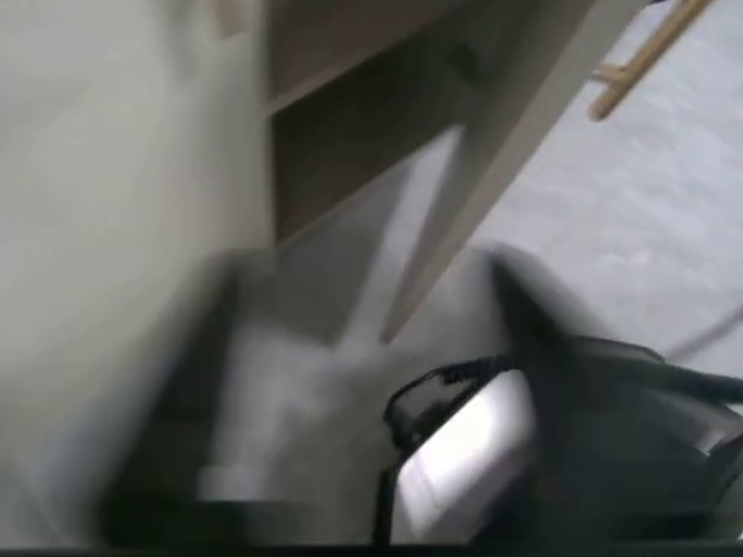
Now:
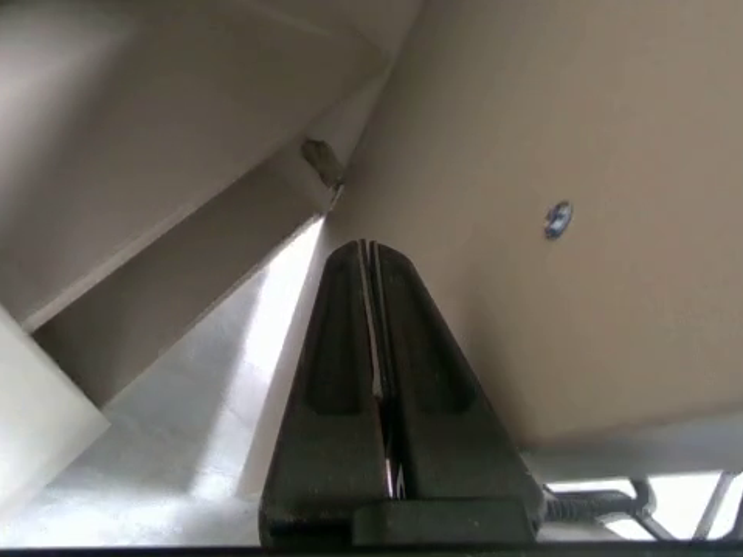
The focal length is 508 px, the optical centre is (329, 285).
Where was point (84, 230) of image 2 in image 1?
[313, 53]
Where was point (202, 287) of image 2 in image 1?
[363, 166]
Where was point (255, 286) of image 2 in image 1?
[400, 186]
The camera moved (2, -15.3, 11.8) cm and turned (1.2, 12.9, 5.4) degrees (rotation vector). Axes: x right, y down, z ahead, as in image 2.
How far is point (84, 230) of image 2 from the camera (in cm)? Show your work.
Match in image 1: (313, 53)
Lens distortion: small
Without the rotation = (313, 53) rotated by (-1.2, -12.9, -5.4) degrees = (174, 65)
Shift in y = 65 − 230 = -165 px
Pixels from centre = 65 − 285 = -220 px
Depth = (focal length × move down − pixels from centre × move ahead) / shift = (508 × (-15.3) − (-220) × 11.8) / (-165) = (-7772.4 − (-2596)) / (-165) = -5176.4 / (-165) = 31.4 cm
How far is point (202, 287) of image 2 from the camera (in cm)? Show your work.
Match in image 1: (363, 166)
Lens distortion: small
Without the rotation = (363, 166) rotated by (-1.2, -12.9, -5.4) degrees = (237, 178)
Shift in y = 178 − 287 = -109 px
Pixels from centre = 178 − 285 = -107 px
Depth = (focal length × move down − pixels from centre × move ahead) / shift = (508 × (-15.3) − (-107) × 11.8) / (-109) = (-7772.4 − (-1262.6)) / (-109) = -6509.8 / (-109) = 59.7 cm
